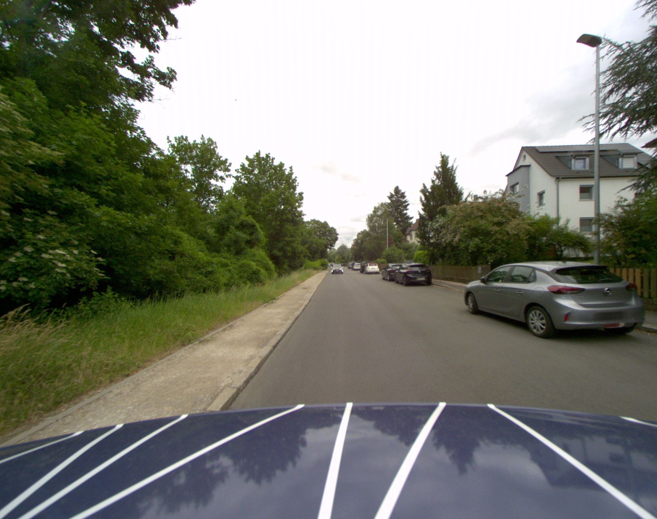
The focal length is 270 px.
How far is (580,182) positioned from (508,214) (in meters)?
14.0

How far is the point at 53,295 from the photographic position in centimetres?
535

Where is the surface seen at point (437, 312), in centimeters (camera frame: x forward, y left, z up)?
(823, -341, -164)

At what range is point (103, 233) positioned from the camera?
225 inches

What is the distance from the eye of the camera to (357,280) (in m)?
24.5

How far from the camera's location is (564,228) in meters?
18.4

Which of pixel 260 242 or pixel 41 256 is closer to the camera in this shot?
pixel 41 256

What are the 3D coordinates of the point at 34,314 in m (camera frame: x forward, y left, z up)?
(5.88, 5.74, -1.10)

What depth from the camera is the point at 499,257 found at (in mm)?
13466

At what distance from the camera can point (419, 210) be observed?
2117 cm

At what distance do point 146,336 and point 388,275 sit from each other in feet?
60.4

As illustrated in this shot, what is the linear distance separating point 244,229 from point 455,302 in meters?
15.8

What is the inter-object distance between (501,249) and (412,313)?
8.30 m

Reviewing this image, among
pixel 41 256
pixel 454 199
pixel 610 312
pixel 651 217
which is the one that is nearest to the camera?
pixel 610 312

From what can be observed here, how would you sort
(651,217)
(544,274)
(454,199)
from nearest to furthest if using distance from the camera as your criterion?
(544,274) → (651,217) → (454,199)

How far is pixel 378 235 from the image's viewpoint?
221 feet

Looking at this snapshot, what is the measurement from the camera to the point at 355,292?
1512cm

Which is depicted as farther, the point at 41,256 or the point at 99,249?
the point at 99,249

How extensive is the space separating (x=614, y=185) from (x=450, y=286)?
19.8 m

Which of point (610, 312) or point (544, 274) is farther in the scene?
point (544, 274)

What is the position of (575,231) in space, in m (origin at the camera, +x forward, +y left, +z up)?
(18.58, -17.93, 2.02)

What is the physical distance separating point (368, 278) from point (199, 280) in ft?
57.7

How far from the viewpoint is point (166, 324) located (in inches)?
228
